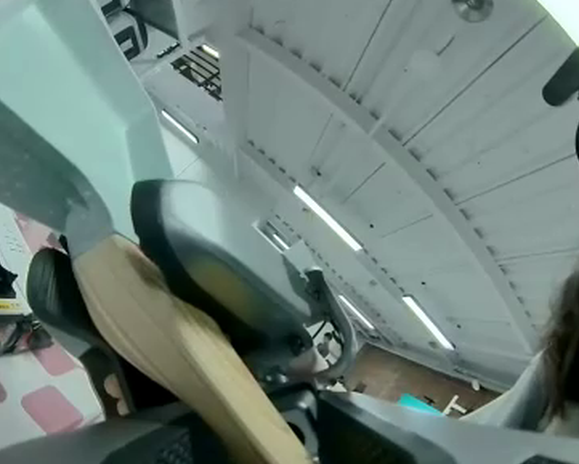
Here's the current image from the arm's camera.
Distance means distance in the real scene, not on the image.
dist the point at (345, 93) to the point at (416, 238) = 176.5 cm
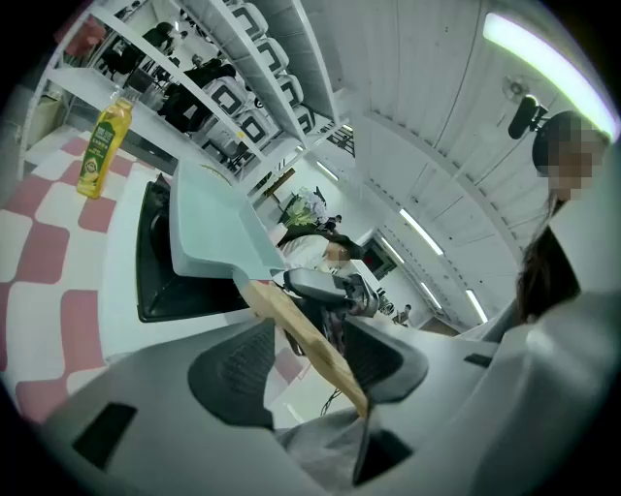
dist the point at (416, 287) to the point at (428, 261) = 131.3 cm
